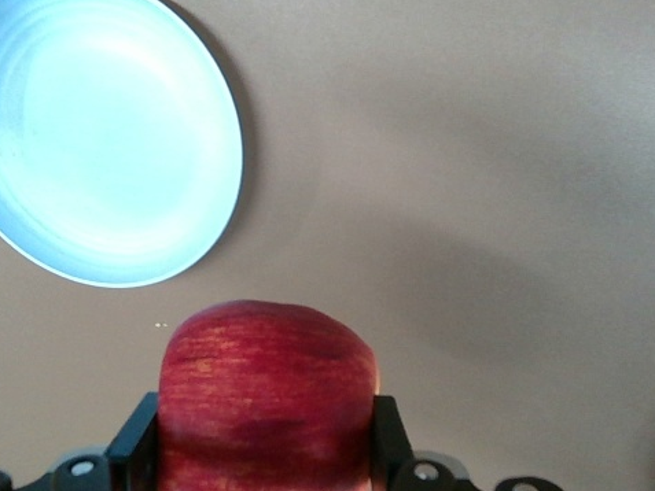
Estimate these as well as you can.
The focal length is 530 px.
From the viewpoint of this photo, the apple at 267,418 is 0.13 m away.
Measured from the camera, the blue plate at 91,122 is 0.34 m away.
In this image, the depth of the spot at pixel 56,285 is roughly 0.40 m.
